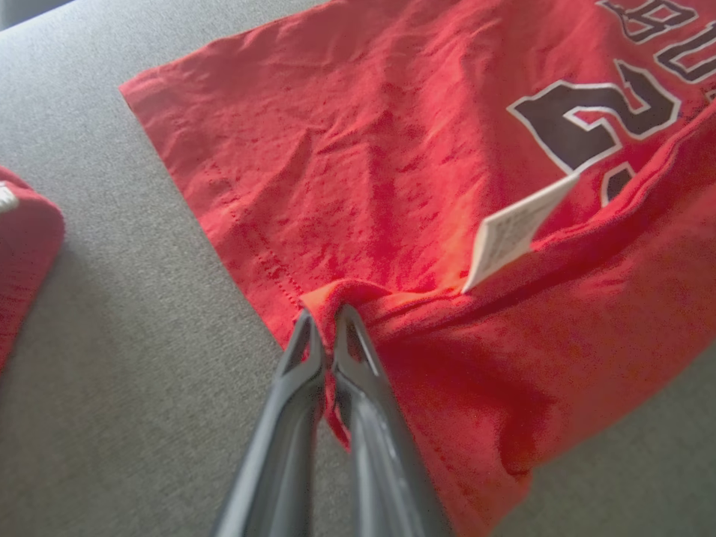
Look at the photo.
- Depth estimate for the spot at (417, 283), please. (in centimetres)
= 13.1
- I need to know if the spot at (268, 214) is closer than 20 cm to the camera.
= Yes
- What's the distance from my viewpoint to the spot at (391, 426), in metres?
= 0.065
